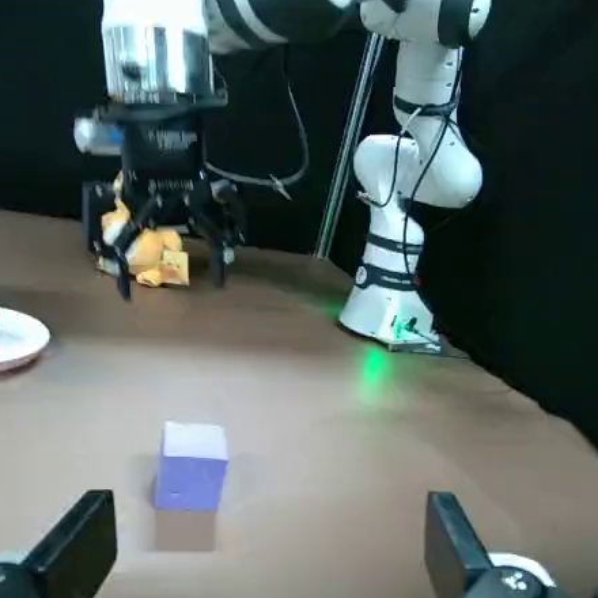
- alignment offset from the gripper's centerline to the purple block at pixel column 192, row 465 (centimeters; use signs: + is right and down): -10, 11
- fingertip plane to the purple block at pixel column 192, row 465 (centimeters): 31
